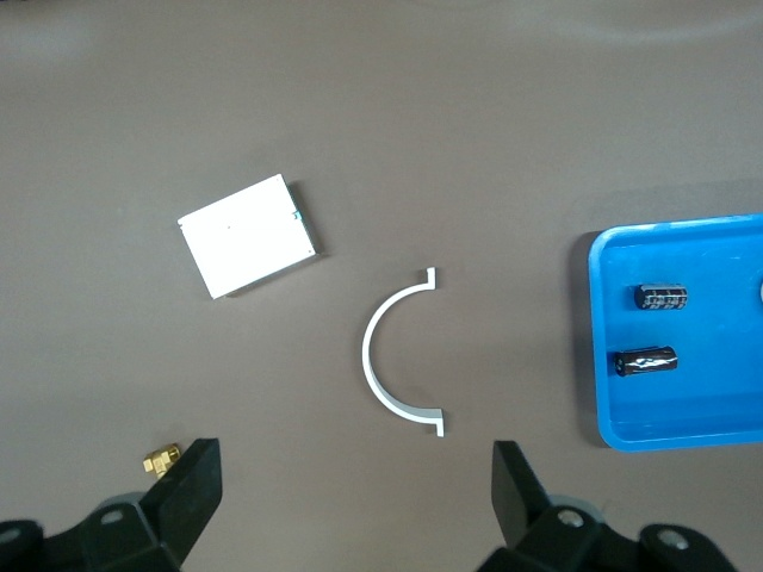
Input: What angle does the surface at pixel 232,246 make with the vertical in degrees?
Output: 89
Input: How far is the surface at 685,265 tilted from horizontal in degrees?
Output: 0
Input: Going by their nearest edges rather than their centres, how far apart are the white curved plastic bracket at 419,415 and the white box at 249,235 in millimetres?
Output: 96
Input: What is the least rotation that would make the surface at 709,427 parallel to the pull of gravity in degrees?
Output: 26
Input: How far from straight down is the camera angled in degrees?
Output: 3
